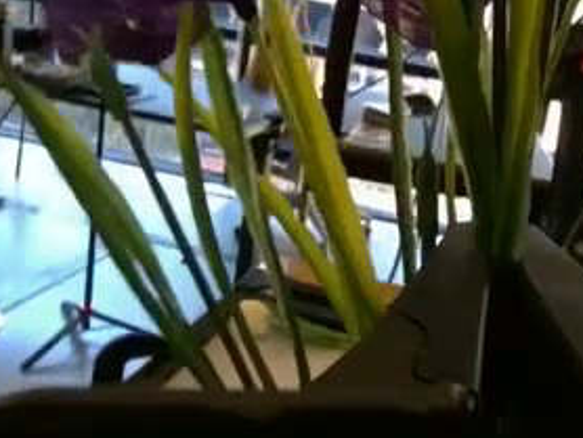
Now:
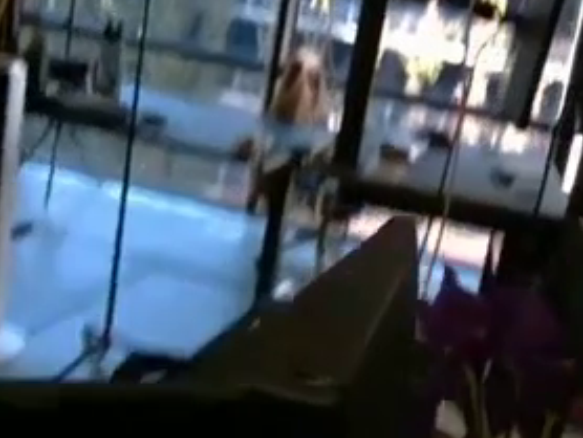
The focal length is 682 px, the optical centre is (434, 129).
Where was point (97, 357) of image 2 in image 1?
[76, 334]
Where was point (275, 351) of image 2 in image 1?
on the gripper
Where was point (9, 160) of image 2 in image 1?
out of view
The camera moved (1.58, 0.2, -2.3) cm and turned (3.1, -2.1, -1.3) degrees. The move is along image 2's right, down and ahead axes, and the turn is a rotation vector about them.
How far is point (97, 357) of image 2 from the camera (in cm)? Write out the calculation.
Same point in image 1: (76, 334)
Lens distortion: small
With the camera's turn undone = (76, 334) rotated by (-3.1, 2.1, 1.3) degrees = (96, 363)
Disparity in y = 363 - 357 = 6 px, too small to triangulate
Depth by eye: about 193.2 cm
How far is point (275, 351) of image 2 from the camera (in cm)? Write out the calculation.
Same point in image 1: it moves with the camera, so can't triangulate
Depth by eye: about 6.3 cm
